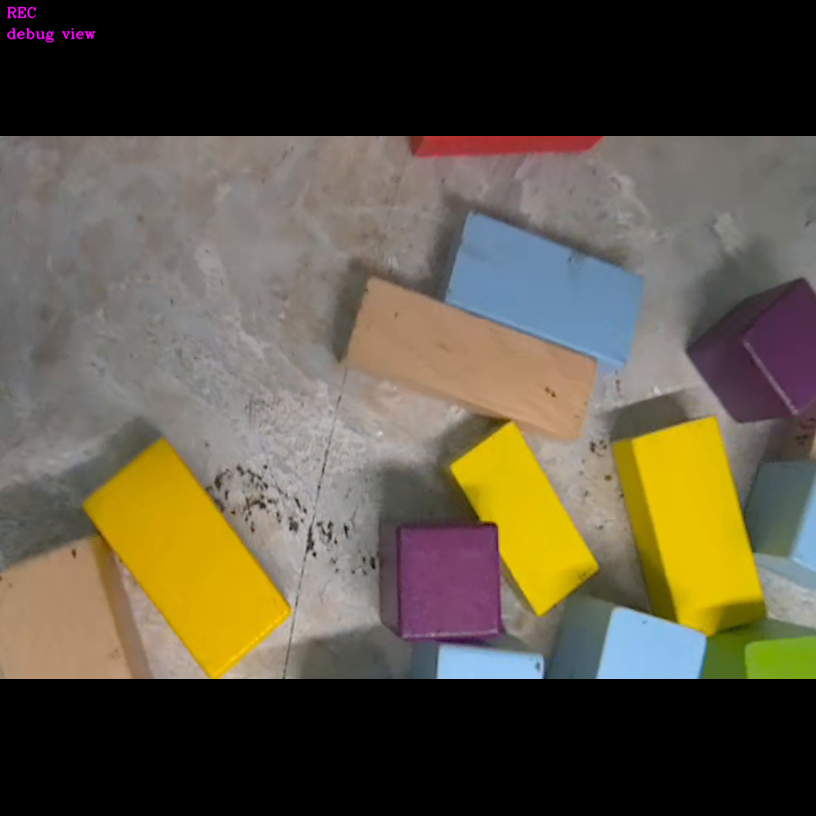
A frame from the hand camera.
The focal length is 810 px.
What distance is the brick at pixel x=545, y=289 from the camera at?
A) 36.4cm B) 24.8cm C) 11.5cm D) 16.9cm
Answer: B
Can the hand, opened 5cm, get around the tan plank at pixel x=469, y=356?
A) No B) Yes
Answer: B
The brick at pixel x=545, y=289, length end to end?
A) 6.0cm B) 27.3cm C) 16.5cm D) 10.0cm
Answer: A
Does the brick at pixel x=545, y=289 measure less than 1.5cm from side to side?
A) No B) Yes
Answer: A
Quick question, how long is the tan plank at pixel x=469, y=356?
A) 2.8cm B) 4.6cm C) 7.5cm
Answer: C
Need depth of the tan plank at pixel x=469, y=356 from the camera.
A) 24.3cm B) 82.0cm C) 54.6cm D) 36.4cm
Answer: A
